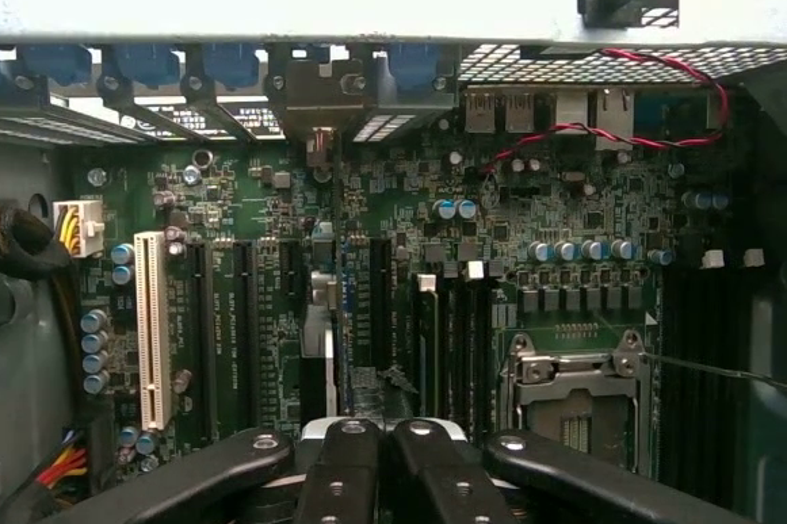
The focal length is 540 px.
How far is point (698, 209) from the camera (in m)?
0.259
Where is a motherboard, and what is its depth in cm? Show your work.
Location: (417, 275)
Edges: (83, 284), (662, 281)
Apparent span = √((662 − 83)² + (284 − 281)²) = 579 px
Real span ≈ 27.3 cm
Distance from the camera = focal length × real span / apparent span = 540 × 27.3 / 579 = 25.5 cm
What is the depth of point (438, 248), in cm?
24.7
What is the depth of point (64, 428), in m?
0.220
